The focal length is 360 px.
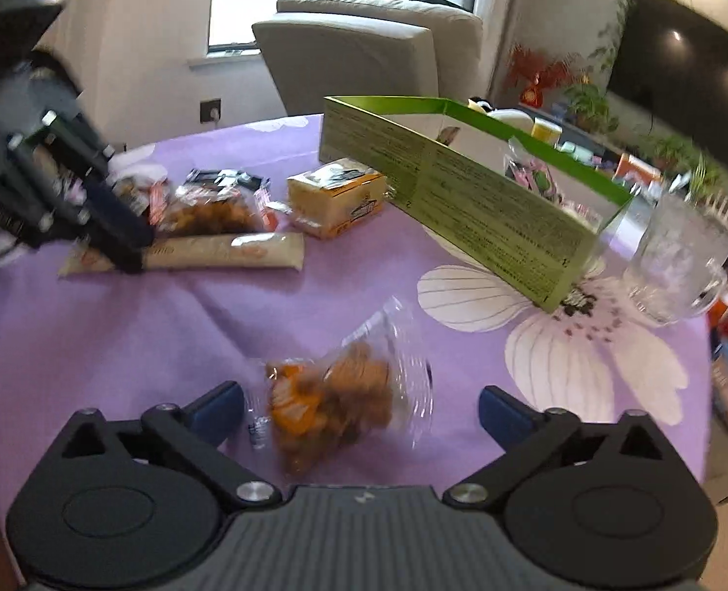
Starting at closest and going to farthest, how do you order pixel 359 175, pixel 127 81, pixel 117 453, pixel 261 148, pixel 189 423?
pixel 117 453 → pixel 189 423 → pixel 359 175 → pixel 261 148 → pixel 127 81

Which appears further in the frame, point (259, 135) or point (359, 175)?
point (259, 135)

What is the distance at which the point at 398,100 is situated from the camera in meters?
0.382

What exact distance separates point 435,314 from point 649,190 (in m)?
0.958

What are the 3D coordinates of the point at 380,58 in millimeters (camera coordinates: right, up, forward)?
(34, 469, 609)

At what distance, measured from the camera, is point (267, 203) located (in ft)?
0.806

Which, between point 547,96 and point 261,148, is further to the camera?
point 547,96

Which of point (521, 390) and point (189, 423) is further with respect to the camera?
point (521, 390)

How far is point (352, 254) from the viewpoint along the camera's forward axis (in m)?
0.240

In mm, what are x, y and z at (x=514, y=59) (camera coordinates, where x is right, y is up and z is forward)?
(1060, 1664, 2016)

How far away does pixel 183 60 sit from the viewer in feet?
3.131

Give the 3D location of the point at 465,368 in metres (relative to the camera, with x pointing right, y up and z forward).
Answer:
(0.053, -0.038, 0.182)

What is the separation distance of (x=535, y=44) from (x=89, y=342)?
2.829m

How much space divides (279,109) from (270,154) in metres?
1.195

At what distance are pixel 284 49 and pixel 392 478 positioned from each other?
977 mm

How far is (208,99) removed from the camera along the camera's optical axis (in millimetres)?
1103

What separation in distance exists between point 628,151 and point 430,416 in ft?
8.496

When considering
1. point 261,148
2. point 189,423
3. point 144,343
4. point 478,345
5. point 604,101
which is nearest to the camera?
point 189,423

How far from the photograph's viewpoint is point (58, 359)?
0.137 meters

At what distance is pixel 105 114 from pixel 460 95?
112.4 centimetres

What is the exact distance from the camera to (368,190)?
25.8cm

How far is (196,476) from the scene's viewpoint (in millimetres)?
61

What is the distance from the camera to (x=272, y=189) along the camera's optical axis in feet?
0.967
